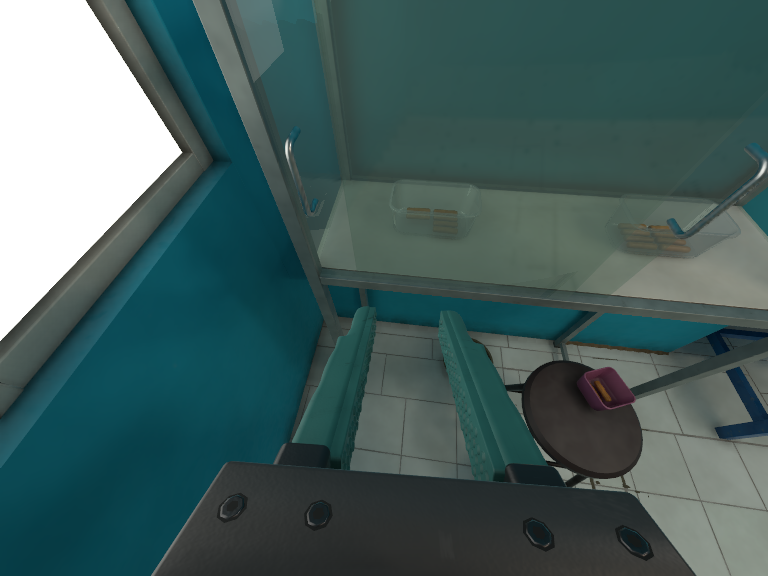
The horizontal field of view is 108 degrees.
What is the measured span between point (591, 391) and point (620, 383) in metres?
0.080

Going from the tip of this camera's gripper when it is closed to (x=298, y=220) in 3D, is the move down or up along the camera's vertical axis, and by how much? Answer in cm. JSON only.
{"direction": "up", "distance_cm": 11.6}

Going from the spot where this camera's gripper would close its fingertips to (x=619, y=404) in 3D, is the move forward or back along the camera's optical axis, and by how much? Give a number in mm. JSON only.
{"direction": "forward", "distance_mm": 472}

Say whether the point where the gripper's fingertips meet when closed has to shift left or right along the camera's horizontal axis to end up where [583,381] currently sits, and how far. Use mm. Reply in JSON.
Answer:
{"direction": "right", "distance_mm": 455}

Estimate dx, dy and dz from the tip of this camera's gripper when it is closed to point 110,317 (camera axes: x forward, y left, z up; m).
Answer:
(0.210, 0.382, -0.020)

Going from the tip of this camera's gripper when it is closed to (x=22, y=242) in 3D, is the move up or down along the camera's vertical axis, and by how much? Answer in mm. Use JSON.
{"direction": "up", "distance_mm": 73}

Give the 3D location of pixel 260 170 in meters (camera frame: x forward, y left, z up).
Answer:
(0.684, 0.302, 0.287)

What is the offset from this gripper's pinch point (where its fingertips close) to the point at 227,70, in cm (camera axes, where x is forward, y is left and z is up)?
(8.6, 15.5, 21.6)

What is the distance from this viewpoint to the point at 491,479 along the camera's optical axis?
0.229 feet

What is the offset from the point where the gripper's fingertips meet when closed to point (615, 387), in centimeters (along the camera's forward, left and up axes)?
(49.9, -53.6, -21.6)

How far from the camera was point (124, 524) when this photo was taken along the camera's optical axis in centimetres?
42.0

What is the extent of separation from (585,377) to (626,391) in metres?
0.094

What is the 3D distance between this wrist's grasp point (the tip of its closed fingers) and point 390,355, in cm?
110.3

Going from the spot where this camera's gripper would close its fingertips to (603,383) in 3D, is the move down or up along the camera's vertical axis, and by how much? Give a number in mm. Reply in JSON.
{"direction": "down", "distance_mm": 215}

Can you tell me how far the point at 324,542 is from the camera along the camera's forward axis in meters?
0.044

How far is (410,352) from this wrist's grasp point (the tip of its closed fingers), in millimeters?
1110

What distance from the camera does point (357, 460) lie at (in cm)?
101.3

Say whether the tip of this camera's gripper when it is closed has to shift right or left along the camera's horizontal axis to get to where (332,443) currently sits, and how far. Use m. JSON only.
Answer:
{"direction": "left", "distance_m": 0.028}

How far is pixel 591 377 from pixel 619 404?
0.074 meters

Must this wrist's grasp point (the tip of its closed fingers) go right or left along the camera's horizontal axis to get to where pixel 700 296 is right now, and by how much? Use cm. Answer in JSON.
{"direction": "right", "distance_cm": 51.9}
